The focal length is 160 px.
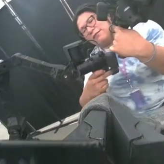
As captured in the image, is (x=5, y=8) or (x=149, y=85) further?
(x=5, y=8)

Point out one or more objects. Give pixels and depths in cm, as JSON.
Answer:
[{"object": "person", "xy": [131, 65], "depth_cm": 74.1}]

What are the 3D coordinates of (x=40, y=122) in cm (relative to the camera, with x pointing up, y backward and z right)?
(-67.7, -265.9, -68.6)

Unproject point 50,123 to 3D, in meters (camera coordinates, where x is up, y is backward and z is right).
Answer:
(-0.678, -2.622, -0.511)

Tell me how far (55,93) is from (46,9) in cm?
108.7

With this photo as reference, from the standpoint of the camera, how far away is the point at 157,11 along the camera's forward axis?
148.5 centimetres

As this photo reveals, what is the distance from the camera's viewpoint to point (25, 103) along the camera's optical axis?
8.160 feet

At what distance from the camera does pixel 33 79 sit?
7.226ft

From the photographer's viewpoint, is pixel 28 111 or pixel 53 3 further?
pixel 28 111

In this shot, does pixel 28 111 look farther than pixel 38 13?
Yes

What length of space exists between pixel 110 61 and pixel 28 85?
1973mm

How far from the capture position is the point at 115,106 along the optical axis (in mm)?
95

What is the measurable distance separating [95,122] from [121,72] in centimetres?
72.5

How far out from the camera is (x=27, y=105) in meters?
2.504

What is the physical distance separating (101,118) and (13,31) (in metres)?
2.105

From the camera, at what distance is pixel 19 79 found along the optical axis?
225.7 cm

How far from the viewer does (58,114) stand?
2473mm

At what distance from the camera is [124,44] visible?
0.449m
